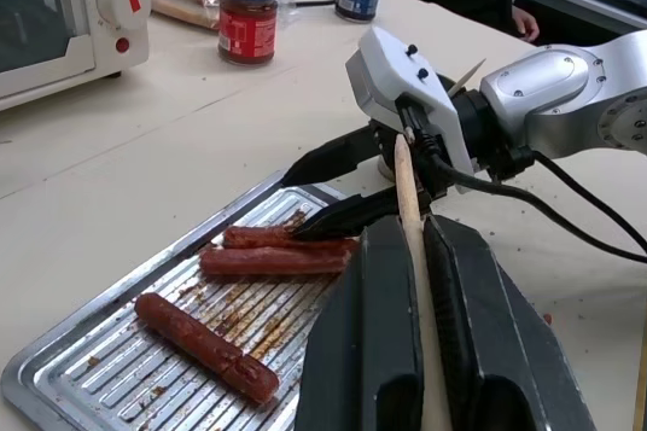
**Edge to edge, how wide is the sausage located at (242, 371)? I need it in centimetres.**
1.5 cm.

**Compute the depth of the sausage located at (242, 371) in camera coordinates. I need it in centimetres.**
23.4 cm.

